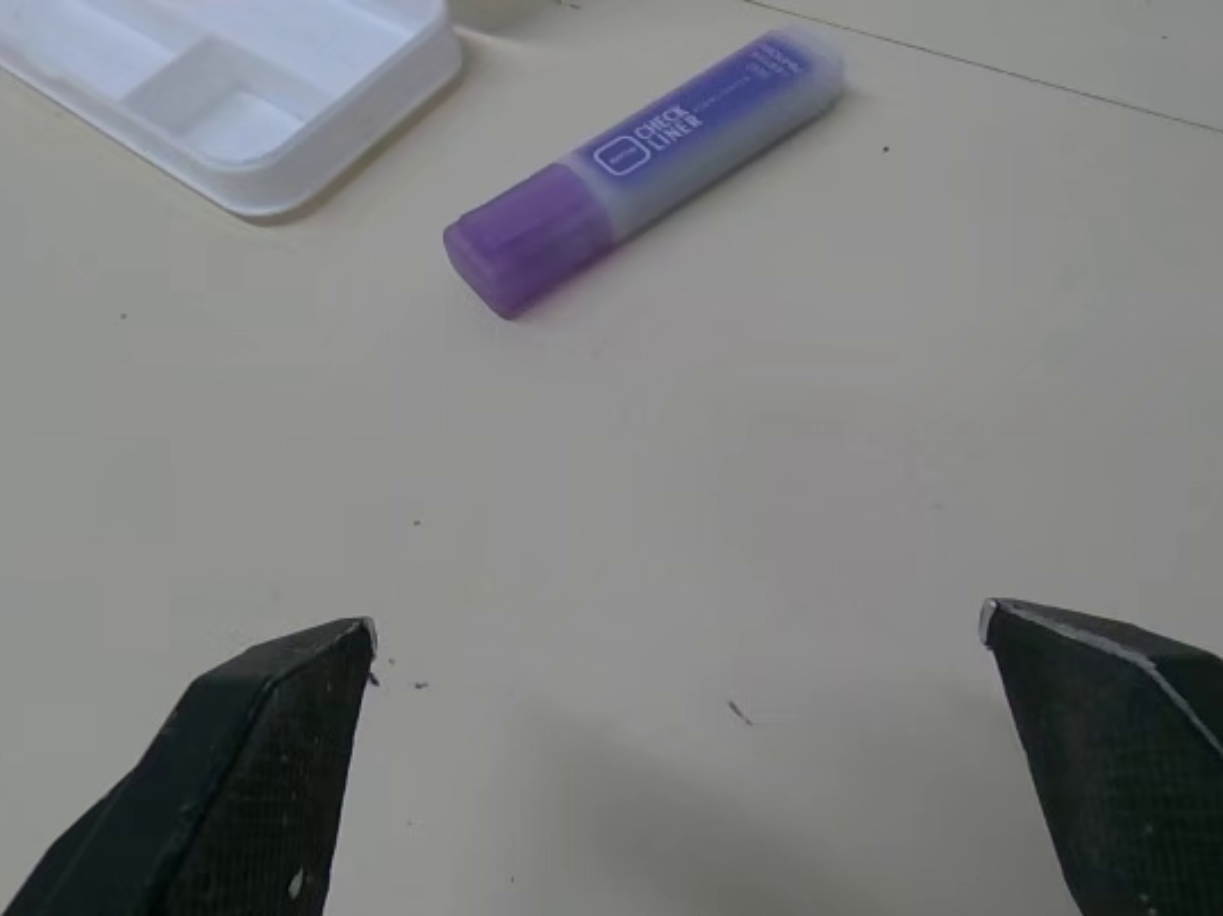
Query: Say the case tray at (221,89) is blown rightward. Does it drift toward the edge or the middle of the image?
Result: The middle
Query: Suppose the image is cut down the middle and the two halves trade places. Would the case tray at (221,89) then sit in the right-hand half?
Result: Yes
